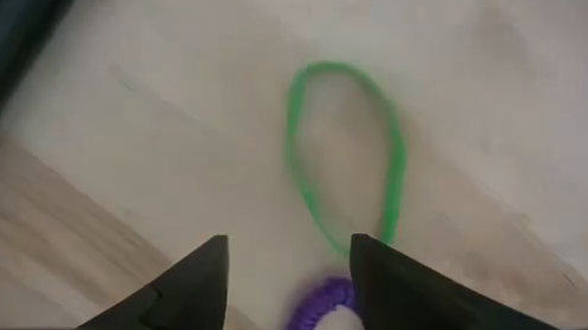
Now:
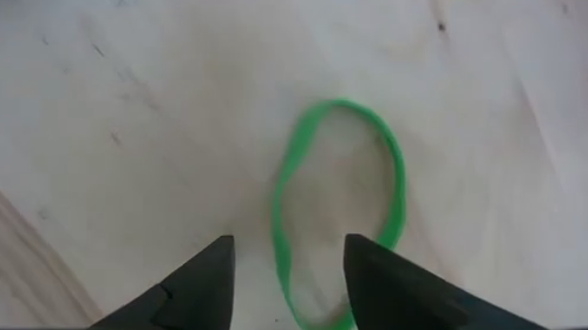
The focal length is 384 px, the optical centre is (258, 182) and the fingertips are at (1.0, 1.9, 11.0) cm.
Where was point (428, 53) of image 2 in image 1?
[383, 1]
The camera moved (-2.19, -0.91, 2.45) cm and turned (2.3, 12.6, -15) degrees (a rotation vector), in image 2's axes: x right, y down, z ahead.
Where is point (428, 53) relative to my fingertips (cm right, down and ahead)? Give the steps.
Match in image 1: (383, 1)
Lens distortion: small
Without the rotation = (383, 1) rotated by (-2.3, -12.6, 15) degrees = (331, 54)
Shift in x = 331 − 428 = -97 px
Pixels from centre = 331 − 258 = 73 px
Depth = (focal length × move right − pixels from centre × move ahead) ÷ shift = (384 × (-2.19) − 73 × 2.45) ÷ (-97) = (-840.96 − 178.85) ÷ (-97) = -1019.81 ÷ (-97) = 10.5 cm
Right of the camera = (x − centre x) × depth ÷ focal length = (428 − 258) × 10.5 ÷ 384 = 4.6 cm
Down from the camera = (y − centre y) × depth ÷ focal length = (53 − 182) × 10.5 ÷ 384 = -3.5 cm
Offset = (right, down, depth) − fingertips = (4.6, -3.5, 10.5) − (1.0, 1.9, 11.0) = (3.6, -5.4, -0.5) cm
Is that point where the fingertips would close? no
